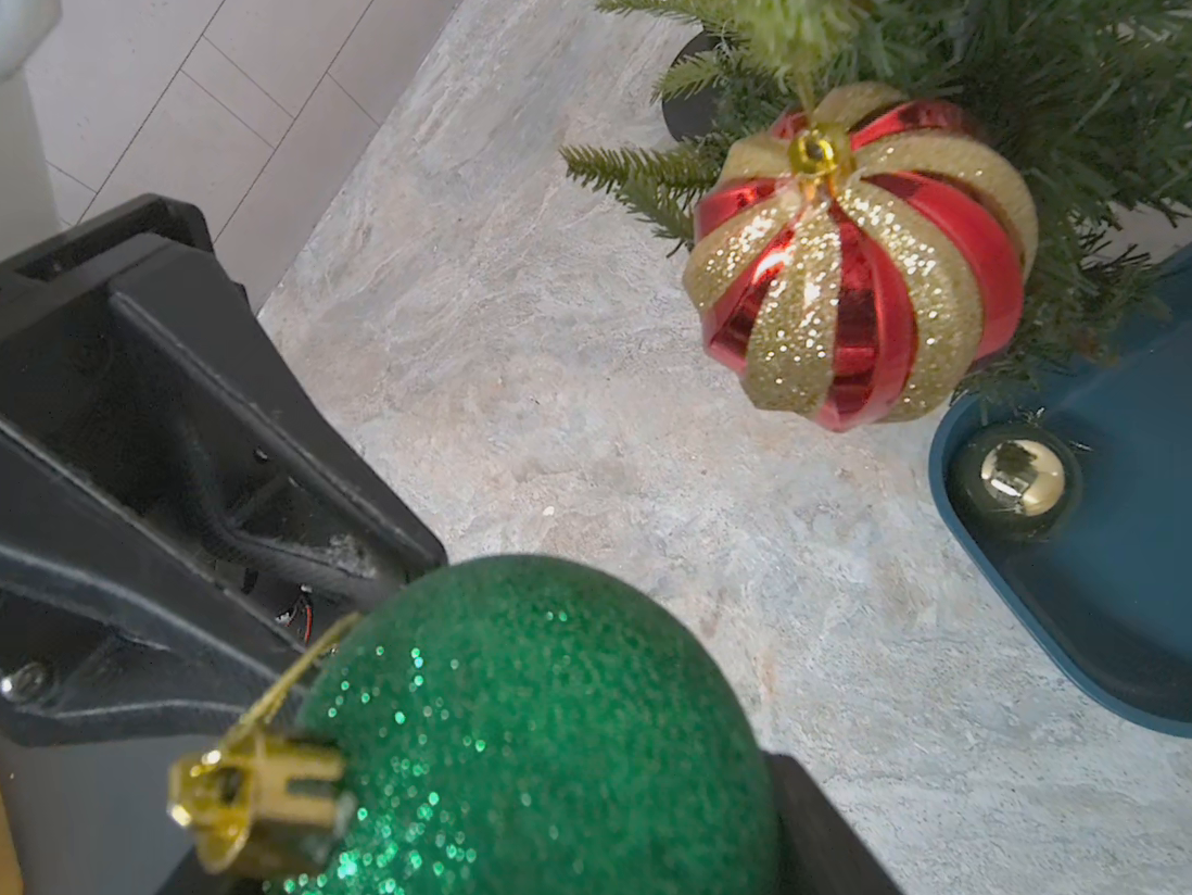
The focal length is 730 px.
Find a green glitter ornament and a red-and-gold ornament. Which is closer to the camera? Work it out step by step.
Green glitter ornament: at (566, 831), depth: about 6.4 cm
Red-and-gold ornament: at (863, 225), depth: about 14.6 cm
Comparison: 6.4 < 14.6
Closer to the camera: green glitter ornament
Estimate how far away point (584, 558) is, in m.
0.521
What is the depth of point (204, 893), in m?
0.064
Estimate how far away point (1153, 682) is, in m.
0.352
